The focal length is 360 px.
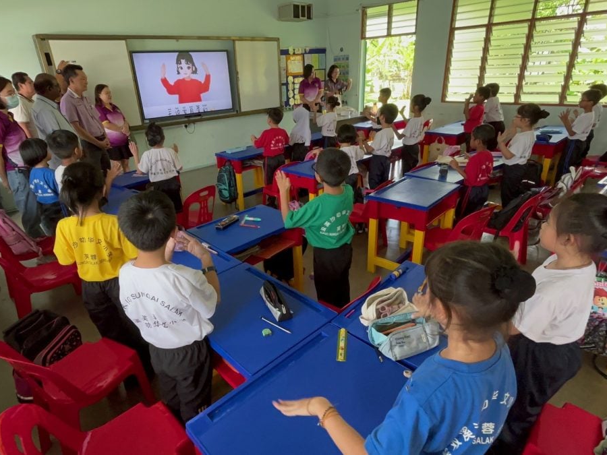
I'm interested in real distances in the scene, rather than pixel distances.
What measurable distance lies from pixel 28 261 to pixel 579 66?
7.84 metres

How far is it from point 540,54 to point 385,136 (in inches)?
157

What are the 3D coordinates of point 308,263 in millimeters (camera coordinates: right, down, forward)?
(40, 326, 3308)

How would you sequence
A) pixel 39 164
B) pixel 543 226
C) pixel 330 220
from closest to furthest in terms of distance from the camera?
pixel 543 226 → pixel 330 220 → pixel 39 164

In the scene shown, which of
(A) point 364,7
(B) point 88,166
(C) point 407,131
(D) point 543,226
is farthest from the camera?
(A) point 364,7

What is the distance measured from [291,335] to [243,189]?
143 inches

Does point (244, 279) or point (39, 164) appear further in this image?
point (39, 164)

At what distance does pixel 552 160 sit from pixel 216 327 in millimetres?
5622

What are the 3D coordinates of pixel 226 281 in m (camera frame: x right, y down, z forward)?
(-0.37, 0.26, 1.73)

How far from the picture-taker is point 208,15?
5.95 m

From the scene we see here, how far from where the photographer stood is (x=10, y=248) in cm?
247

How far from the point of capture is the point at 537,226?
3.74 m

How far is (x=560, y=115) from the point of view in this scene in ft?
15.9

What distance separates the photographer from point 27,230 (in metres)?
3.01

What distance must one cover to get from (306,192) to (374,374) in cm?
374

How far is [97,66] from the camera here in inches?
194

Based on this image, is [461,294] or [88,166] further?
[88,166]

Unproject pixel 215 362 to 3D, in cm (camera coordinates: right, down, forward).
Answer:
(-39, 60, 157)

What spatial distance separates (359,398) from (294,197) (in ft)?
10.5

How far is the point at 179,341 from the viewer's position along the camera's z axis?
134 centimetres

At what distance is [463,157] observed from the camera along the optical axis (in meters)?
3.77

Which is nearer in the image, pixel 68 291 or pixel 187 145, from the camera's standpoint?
pixel 68 291

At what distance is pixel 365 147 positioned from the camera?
13.8 feet
